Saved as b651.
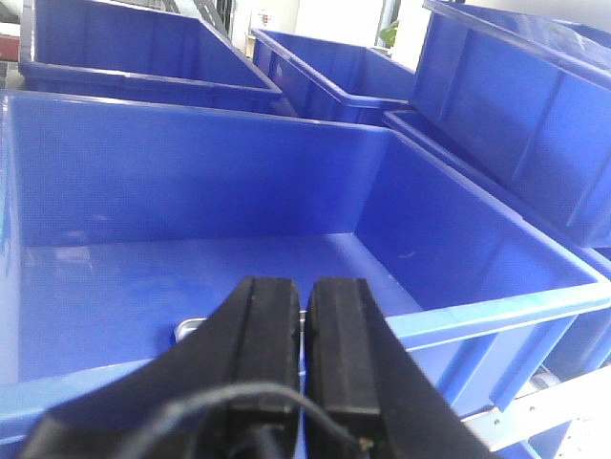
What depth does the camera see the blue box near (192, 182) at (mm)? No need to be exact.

Looks like 557 mm.

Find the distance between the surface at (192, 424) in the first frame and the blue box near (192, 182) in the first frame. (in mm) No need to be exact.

Somewhere around 511 mm.

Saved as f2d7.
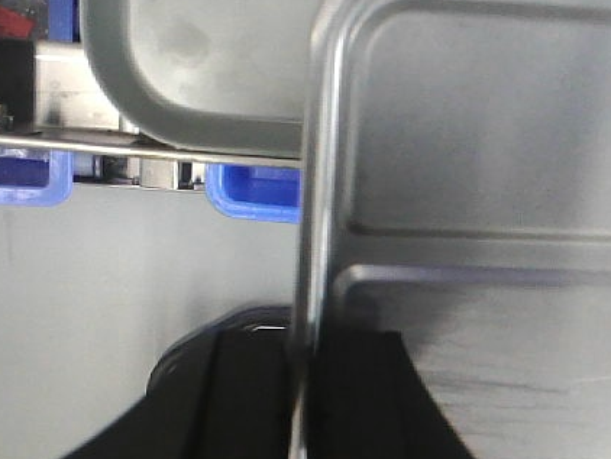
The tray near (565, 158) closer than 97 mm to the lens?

no

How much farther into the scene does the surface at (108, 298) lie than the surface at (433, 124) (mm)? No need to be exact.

Around 873 mm deeper.

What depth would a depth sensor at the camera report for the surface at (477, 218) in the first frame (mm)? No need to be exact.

522 mm.

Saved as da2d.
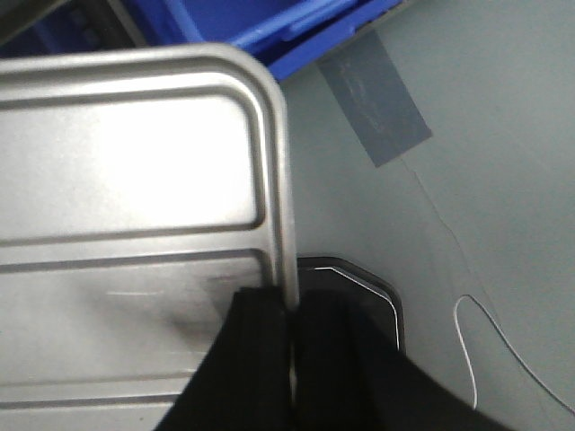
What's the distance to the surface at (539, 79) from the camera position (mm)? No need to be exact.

The surface at (539, 79) sits about 1062 mm away.

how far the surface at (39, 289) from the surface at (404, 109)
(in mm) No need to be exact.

About 1053 mm apart.

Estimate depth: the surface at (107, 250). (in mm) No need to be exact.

Around 120 mm.

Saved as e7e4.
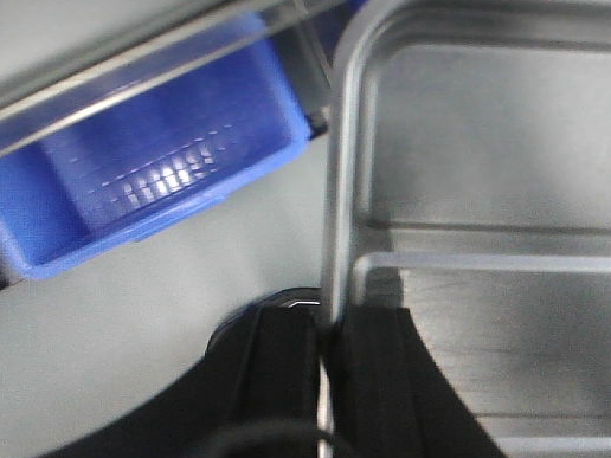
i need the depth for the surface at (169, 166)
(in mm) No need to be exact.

Approximately 825 mm.

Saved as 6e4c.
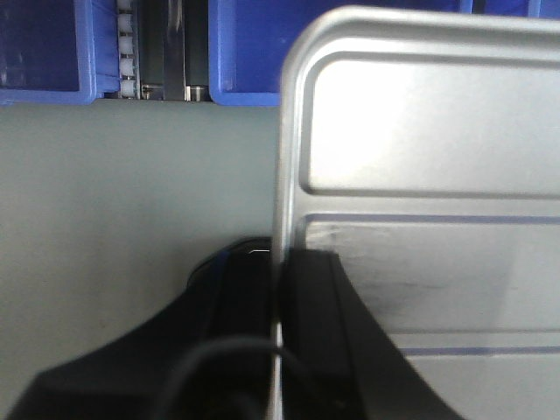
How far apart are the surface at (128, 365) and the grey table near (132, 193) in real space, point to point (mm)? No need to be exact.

889 mm or so.

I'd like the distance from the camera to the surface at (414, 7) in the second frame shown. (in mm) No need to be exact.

Its depth is about 119 mm.

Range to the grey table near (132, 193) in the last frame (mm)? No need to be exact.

That's 912 mm.

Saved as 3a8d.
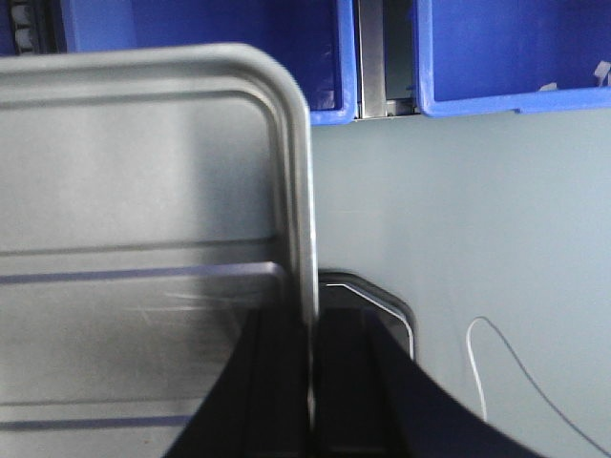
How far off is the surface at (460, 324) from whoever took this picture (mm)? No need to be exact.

Approximately 961 mm.

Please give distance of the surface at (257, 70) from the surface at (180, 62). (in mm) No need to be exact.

About 18 mm.

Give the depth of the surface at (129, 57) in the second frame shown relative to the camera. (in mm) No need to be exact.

The depth is 223 mm.

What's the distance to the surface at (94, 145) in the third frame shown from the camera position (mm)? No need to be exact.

Somewhere near 115 mm.

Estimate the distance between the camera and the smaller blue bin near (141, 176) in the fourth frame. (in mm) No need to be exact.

830 mm from the camera.

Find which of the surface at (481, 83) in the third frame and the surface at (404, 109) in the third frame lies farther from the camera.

The surface at (404, 109) in the third frame is further away.

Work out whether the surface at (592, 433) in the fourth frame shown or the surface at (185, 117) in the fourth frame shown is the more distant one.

That's the surface at (185, 117) in the fourth frame shown.

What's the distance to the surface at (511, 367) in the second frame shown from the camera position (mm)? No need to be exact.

Roughly 142 mm from the viewpoint.

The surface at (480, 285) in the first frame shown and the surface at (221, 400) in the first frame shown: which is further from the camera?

Farther: the surface at (480, 285) in the first frame shown

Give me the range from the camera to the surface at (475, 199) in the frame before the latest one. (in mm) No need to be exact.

I'd estimate 135 mm.

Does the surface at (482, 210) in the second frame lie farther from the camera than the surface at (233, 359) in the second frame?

yes

